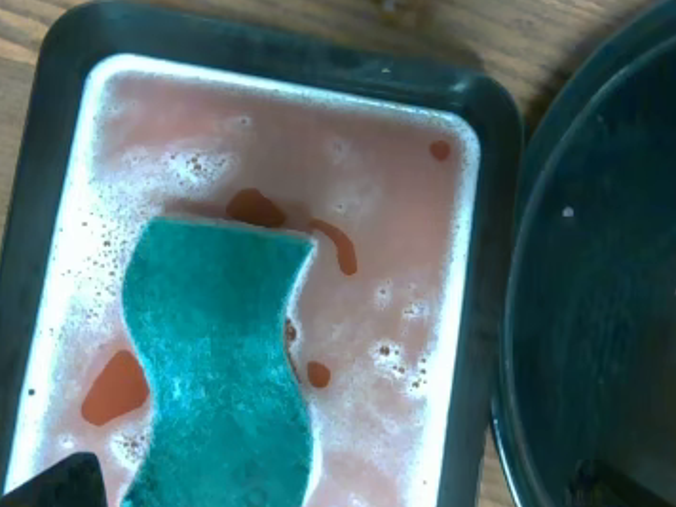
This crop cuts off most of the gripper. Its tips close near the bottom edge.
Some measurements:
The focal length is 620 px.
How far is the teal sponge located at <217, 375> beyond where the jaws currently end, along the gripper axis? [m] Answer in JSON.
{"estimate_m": 0.121}

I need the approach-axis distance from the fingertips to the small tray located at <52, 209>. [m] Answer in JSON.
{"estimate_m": 0.164}

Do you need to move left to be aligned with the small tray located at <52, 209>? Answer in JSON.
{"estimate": true}

